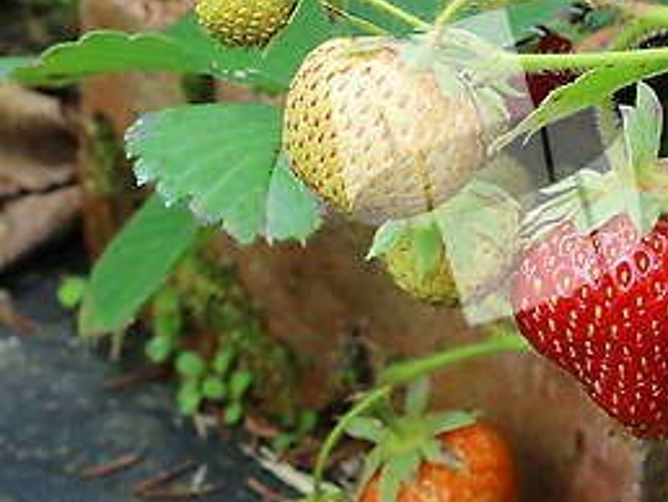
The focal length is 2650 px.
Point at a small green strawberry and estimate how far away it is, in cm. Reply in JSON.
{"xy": [384, 128], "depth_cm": 31.7}
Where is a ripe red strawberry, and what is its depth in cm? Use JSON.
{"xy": [651, 280], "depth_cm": 34.7}
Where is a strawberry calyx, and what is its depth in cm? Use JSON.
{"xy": [640, 182], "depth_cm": 35.4}
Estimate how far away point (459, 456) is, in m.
0.491
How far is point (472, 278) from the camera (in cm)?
35.4
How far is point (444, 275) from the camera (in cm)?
35.4
